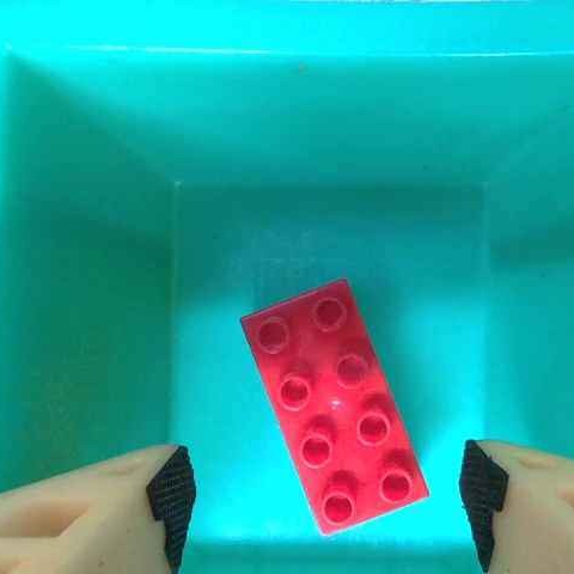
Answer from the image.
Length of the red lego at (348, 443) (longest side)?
6.4 centimetres
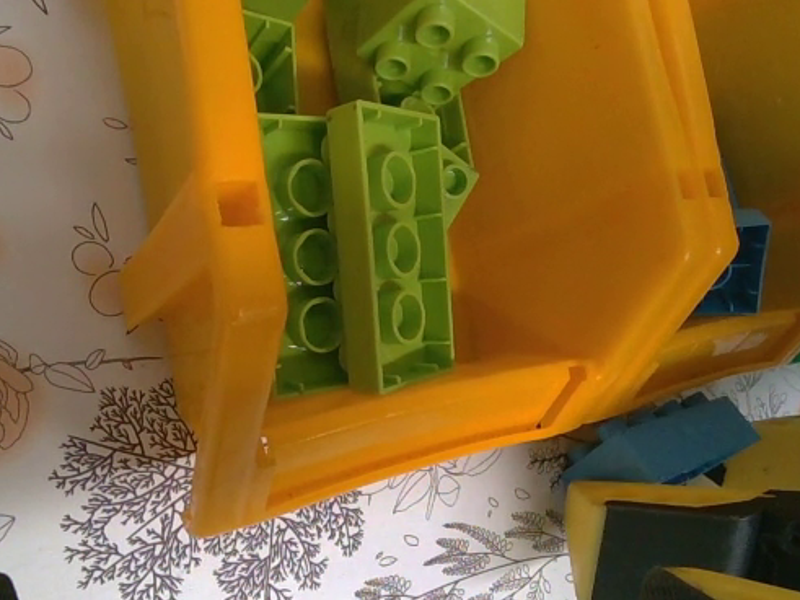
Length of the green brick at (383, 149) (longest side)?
6.3 centimetres
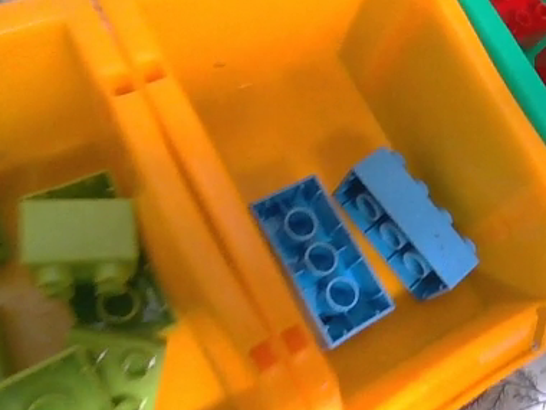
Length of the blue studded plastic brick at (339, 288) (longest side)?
6.3 centimetres
